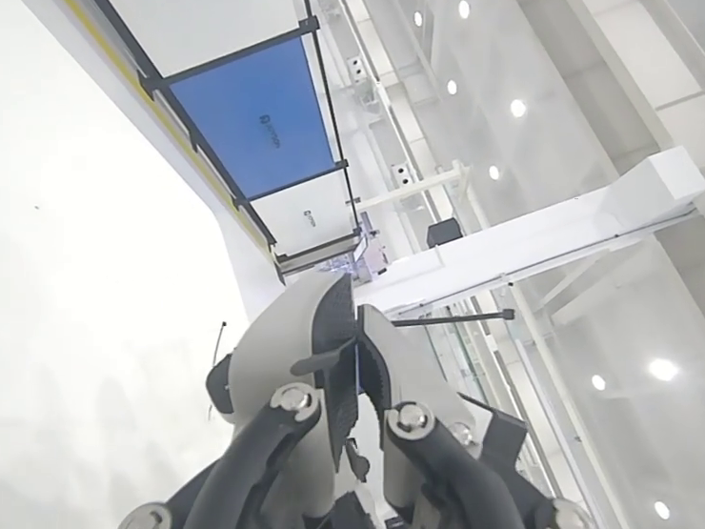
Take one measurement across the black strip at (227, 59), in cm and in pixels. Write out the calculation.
Physical size ≈ 73.1 cm
Opposite edges: (165, 85), (318, 21)
Size in the image = √((318 - 165)² + (85 - 21)²) = 166 px
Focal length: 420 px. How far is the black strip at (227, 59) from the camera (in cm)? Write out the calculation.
Distance from the camera = focal length · physical size / size in the image = 420 · 73.1 / 166 = 185.0 cm
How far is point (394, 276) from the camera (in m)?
3.375
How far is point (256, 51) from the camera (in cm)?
187.3
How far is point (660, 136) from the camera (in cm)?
306.2
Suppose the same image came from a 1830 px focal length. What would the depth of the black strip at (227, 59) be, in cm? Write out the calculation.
Distance from the camera = focal length · physical size / size in the image = 1830 · 73.1 / 166 = 805.9 cm
